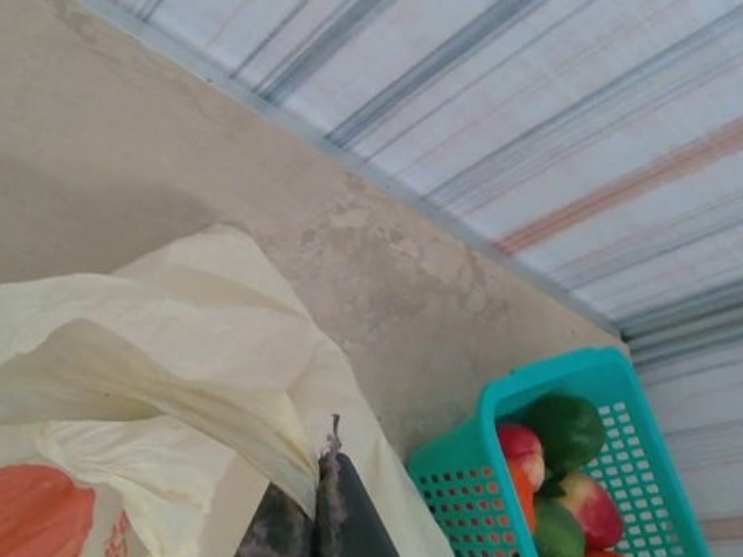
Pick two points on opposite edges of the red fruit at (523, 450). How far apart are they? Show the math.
Physical size: about 5.0 cm
Endpoints: (501, 424), (543, 472)
Size in pixels = sqrt((543 - 501)^2 + (472 - 424)^2) = 64 px
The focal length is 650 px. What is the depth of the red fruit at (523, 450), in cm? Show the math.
Distance = focal length * physical size / size in pixels = 650 * 5.0 / 64 = 50.8 cm
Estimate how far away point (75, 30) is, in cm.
45.1
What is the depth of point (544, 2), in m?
0.49
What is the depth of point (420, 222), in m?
0.64
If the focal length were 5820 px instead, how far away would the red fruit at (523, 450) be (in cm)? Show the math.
Distance = focal length * physical size / size in pixels = 5820 * 5.0 / 64 = 454.7 cm
